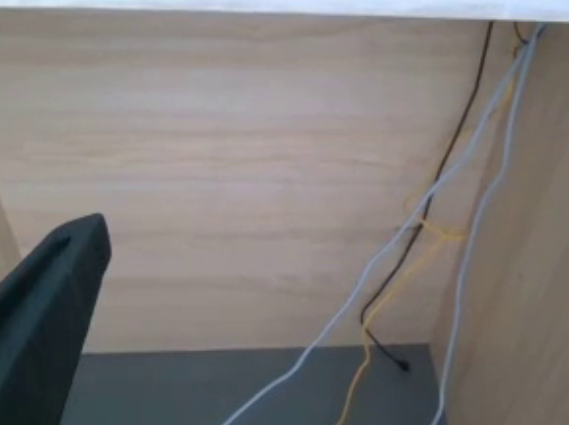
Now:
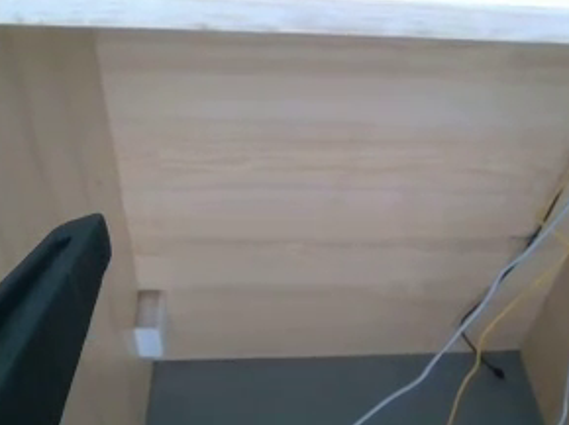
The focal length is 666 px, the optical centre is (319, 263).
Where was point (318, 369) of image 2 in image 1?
[222, 361]
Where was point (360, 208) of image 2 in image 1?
[236, 199]
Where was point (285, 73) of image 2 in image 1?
[133, 63]
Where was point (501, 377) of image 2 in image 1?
[406, 369]
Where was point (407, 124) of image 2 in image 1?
[266, 114]
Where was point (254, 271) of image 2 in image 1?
[142, 262]
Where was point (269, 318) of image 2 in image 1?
[167, 309]
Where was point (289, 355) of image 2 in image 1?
[194, 347]
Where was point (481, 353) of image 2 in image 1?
[388, 346]
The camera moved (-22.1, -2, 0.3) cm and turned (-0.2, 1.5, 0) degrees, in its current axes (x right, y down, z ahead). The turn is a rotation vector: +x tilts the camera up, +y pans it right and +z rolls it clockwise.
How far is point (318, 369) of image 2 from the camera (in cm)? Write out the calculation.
In image 1: (222, 361)
Lens distortion: small
With the camera's turn undone = (222, 361) rotated by (0.2, -1.5, 0) degrees = (204, 359)
Shift in x = 204 - 318 = -114 px
Pixels from centre = 204 - 319 = -115 px
Depth = (focal length * move right - pixels from centre * move ahead) / shift = (666 * (-22.1) - (-115) * 0.3) / (-114) = (-14718.6 - (-34.5)) / (-114) = -14684.1 / (-114) = 128.8 cm
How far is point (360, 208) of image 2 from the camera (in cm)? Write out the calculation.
In image 1: (236, 199)
Lens distortion: small
With the camera's turn undone = (236, 199) rotated by (0.2, -1.5, 0) degrees = (218, 196)
Shift in x = 218 - 360 = -142 px
Pixels from centre = 218 - 319 = -101 px
Depth = (focal length * move right - pixels from centre * move ahead) / shift = (666 * (-22.1) - (-101) * 0.3) / (-142) = (-14718.6 - (-30.3)) / (-142) = -14688.3 / (-142) = 103.4 cm
